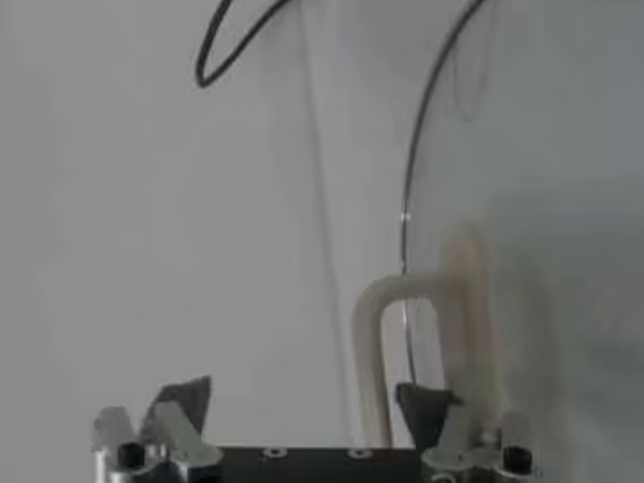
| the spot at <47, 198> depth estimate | 20.3 inches |
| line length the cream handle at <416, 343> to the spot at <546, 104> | 7.5 inches |
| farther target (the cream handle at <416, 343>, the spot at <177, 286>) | the spot at <177, 286> |
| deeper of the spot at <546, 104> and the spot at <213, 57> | the spot at <213, 57> |
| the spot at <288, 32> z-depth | 22.5 inches |
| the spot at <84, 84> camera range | 20.7 inches |
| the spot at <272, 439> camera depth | 21.8 inches |
